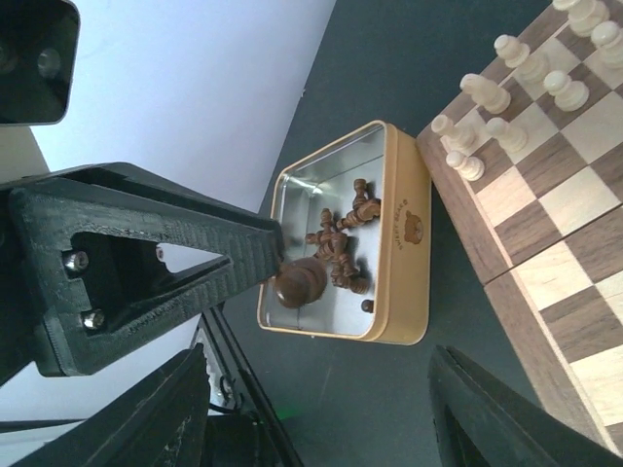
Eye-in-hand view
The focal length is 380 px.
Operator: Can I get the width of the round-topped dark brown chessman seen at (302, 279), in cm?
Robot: Approx. 1.9 cm
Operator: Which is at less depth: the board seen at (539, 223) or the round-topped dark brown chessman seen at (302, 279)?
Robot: The round-topped dark brown chessman
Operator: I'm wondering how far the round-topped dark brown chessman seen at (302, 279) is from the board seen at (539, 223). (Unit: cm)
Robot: Approx. 16.5 cm
